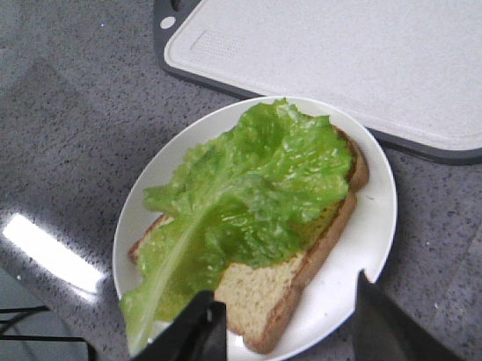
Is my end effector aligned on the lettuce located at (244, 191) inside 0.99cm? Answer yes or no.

no

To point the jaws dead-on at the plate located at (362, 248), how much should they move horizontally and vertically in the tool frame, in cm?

4.3cm to the right, 4.0cm down

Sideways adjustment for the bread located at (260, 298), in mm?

13mm to the left

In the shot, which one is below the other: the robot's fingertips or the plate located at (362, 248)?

the robot's fingertips

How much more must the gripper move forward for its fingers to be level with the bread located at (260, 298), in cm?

about 10.3cm

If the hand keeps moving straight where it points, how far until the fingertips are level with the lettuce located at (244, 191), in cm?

about 12.1cm

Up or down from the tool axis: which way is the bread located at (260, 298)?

down

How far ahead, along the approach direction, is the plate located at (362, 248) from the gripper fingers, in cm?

about 12.1cm

